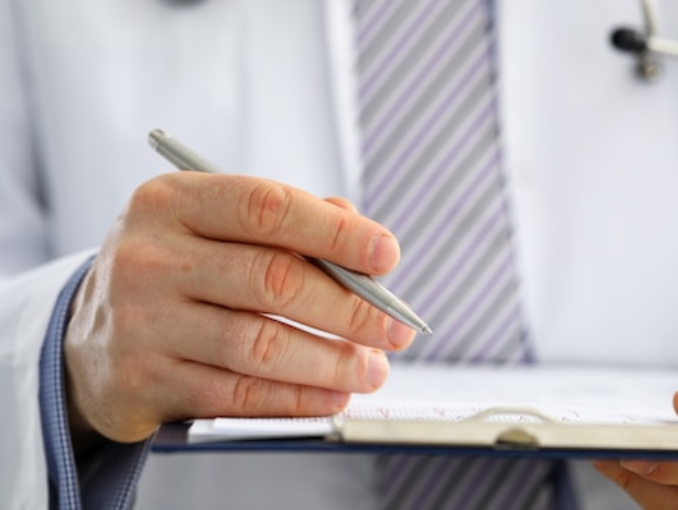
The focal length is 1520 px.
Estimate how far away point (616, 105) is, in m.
0.762
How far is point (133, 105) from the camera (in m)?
0.792
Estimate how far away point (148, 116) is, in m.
0.786
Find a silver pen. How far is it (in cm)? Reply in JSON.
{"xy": [332, 270], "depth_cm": 51.9}
